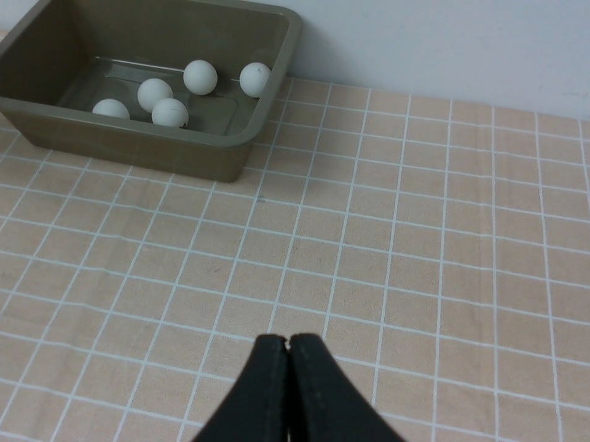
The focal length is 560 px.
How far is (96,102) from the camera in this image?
663 mm

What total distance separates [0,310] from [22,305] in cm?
1.9

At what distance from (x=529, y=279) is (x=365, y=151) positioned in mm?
214

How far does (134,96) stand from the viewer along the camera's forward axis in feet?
2.206

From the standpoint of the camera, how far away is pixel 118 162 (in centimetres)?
60.1

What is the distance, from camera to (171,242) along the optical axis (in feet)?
1.770

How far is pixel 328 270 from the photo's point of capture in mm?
524

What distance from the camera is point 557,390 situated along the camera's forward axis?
45.9 centimetres

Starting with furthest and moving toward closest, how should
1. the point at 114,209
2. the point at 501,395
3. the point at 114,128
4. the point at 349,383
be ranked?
the point at 114,209, the point at 114,128, the point at 501,395, the point at 349,383

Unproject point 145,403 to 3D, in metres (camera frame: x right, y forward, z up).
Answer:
(-0.120, 0.442, -0.147)

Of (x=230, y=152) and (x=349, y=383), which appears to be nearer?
(x=349, y=383)

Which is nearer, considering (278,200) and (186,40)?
(278,200)

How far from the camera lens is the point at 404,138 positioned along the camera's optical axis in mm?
634

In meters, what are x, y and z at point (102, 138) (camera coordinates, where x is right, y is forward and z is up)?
(-0.194, 0.555, 0.083)

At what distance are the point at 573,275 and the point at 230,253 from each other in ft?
1.045

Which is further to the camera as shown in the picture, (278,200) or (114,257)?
(278,200)

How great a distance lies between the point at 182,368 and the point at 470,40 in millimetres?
451

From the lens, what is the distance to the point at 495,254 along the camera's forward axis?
1.768 ft

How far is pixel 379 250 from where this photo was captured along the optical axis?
53.9cm

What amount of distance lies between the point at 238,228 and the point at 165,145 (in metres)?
0.108

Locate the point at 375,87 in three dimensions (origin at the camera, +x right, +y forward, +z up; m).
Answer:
(0.098, 0.688, 0.163)

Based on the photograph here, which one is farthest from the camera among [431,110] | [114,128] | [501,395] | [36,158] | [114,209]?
[431,110]

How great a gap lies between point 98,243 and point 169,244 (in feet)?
0.228
